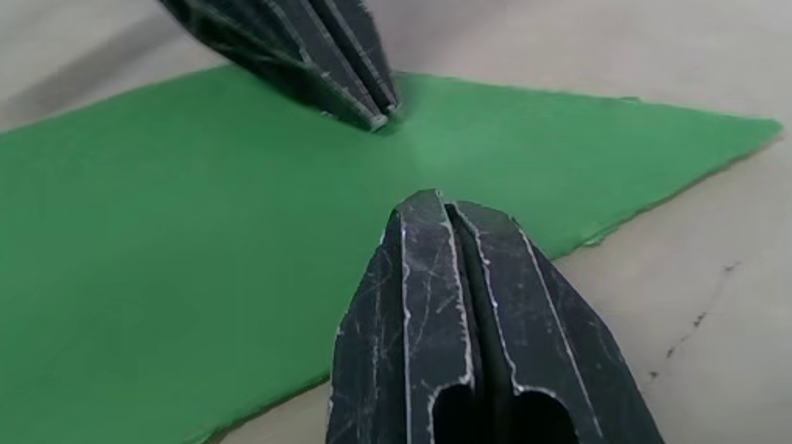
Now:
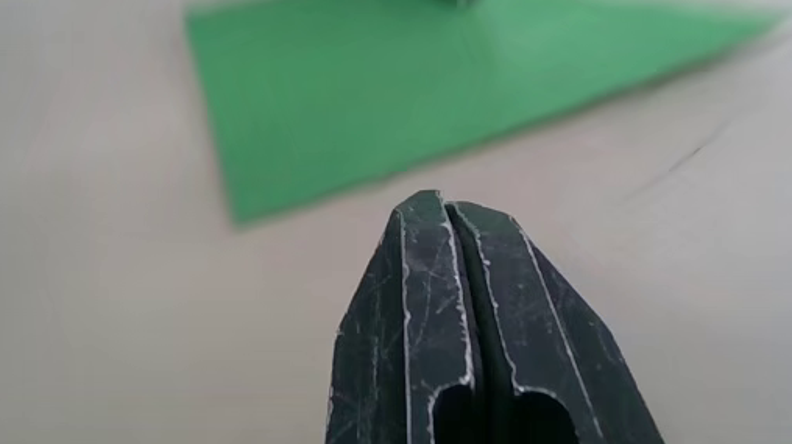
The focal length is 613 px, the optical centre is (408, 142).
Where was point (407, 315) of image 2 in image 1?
on the gripper
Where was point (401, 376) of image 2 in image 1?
on the gripper
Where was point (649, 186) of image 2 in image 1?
hidden
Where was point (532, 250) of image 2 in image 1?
on the gripper
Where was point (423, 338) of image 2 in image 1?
on the gripper
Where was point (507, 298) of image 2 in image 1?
on the gripper
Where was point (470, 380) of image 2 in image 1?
on the gripper
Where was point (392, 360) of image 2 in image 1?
on the gripper
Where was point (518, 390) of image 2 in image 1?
on the gripper
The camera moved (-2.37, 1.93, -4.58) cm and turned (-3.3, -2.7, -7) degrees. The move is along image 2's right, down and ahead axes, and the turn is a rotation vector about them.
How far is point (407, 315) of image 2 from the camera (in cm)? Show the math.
In image 1: it moves with the camera, so can't triangulate
Depth ~ 6.5 cm
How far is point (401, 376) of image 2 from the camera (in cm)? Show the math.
In image 1: it moves with the camera, so can't triangulate
Depth ~ 5.9 cm
